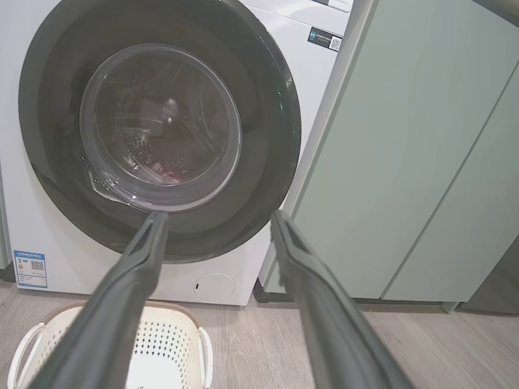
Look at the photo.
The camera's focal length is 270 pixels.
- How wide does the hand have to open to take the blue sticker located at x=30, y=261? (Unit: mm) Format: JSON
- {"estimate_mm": 72}
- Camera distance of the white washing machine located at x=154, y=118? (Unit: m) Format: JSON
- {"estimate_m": 0.537}
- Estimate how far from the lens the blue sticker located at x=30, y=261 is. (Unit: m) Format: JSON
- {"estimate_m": 0.610}
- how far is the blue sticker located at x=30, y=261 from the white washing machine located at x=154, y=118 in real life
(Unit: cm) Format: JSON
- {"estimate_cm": 45.3}
